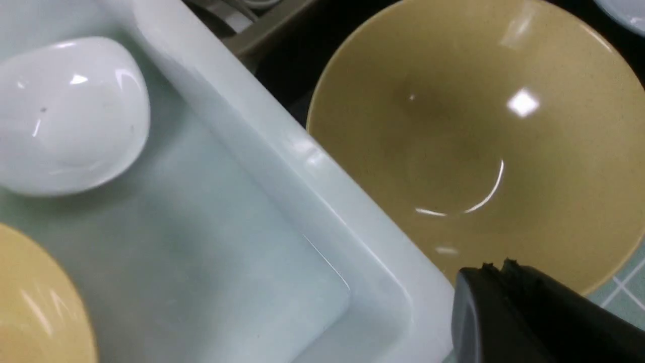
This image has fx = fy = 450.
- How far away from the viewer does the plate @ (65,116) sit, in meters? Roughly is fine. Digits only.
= 0.38
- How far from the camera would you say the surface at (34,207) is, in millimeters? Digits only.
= 374
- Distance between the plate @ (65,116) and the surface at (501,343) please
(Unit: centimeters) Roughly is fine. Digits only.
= 39
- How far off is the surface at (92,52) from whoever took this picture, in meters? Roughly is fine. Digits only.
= 0.37
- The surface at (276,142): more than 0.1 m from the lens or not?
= Yes
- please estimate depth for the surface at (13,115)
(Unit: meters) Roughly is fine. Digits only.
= 0.37
